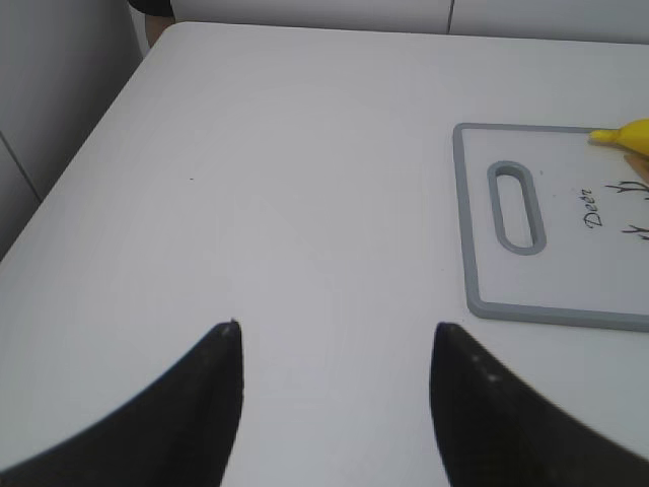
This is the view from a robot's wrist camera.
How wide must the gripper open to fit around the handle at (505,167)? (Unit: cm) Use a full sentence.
Side to side, the width of the handle at (505,167) is about 4.2 centimeters.
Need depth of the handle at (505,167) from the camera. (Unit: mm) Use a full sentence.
The z-distance from the camera to the handle at (505,167) is 480 millimeters.
